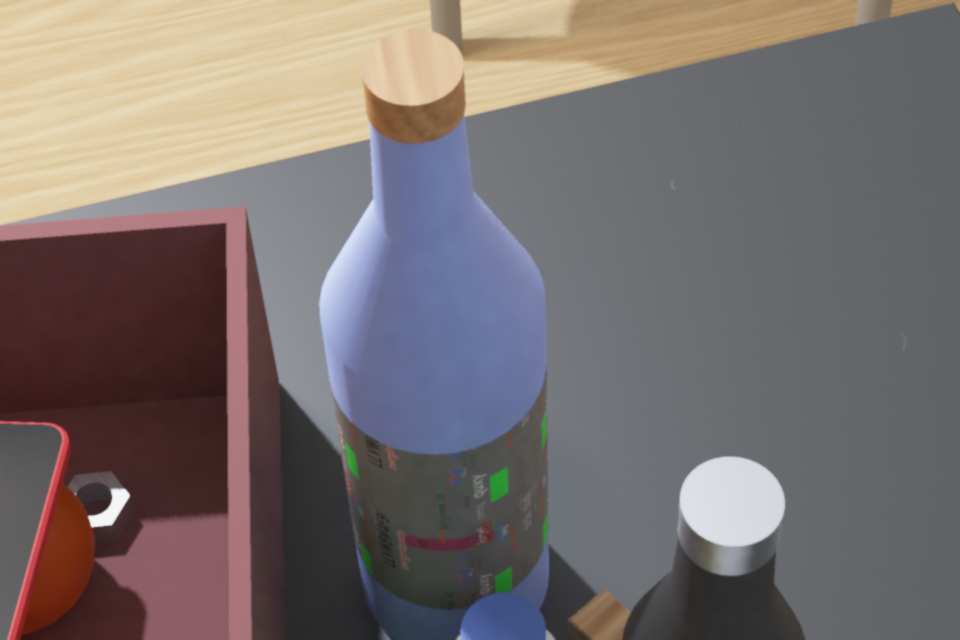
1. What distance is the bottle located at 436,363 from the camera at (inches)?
27.1
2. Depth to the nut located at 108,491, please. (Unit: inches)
34.6
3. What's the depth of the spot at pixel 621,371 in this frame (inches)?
36.3
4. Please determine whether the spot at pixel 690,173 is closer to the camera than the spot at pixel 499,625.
No
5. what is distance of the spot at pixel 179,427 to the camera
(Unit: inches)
35.8
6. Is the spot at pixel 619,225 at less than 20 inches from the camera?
No
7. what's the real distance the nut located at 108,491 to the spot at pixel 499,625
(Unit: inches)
8.3
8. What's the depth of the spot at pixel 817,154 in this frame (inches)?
39.0
